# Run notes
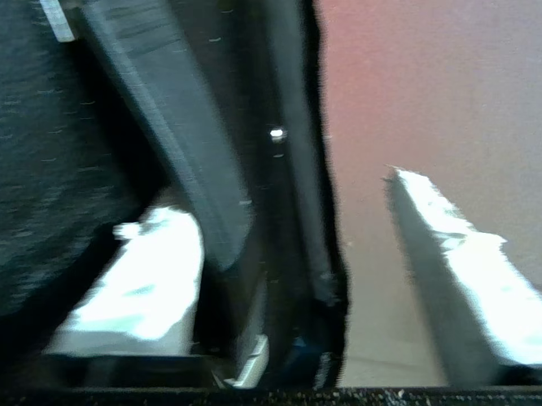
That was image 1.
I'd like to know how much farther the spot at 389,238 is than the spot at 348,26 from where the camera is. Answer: 73 mm
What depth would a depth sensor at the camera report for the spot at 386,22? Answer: 318 mm
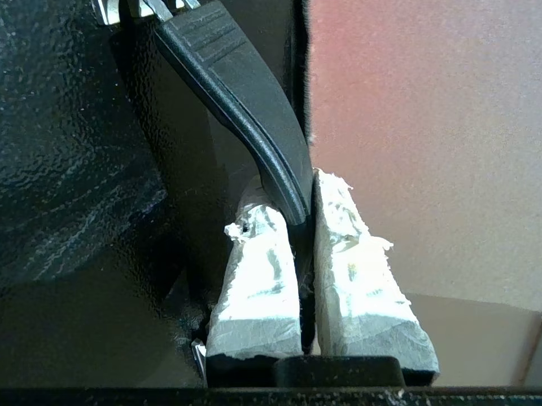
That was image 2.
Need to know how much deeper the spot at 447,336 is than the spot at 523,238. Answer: 73 mm
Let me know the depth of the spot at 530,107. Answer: 290 mm
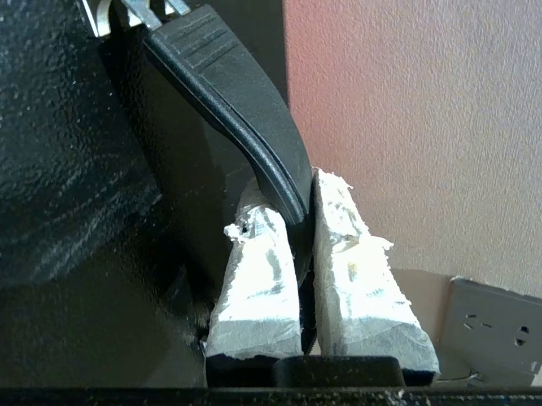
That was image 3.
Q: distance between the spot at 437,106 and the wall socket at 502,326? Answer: 240 mm
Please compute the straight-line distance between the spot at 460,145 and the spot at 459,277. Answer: 142 mm
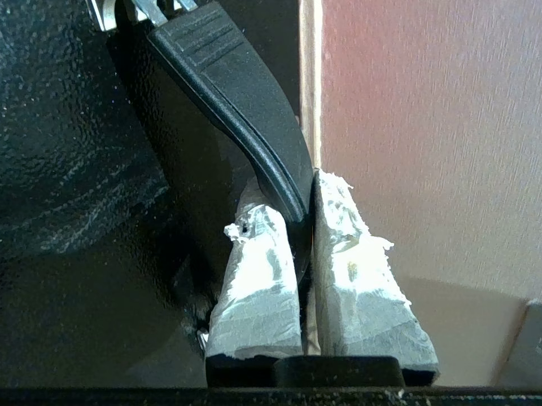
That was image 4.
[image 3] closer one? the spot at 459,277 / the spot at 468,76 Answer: the spot at 468,76
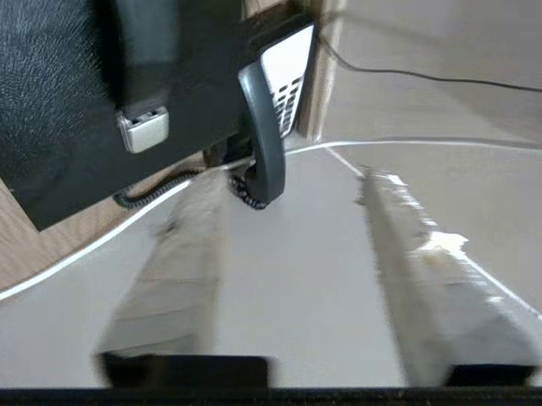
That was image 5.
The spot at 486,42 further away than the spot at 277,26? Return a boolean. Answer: false
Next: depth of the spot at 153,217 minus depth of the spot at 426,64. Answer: 148 mm
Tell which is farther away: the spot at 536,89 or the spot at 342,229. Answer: the spot at 342,229
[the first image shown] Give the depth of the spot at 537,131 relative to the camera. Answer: 294 mm
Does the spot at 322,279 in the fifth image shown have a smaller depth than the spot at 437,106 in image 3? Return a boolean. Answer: false
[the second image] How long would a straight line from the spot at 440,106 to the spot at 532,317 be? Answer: 227 mm
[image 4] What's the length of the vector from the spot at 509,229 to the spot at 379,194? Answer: 131 mm
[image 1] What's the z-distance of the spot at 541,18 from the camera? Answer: 265 mm
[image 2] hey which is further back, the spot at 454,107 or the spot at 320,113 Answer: the spot at 320,113
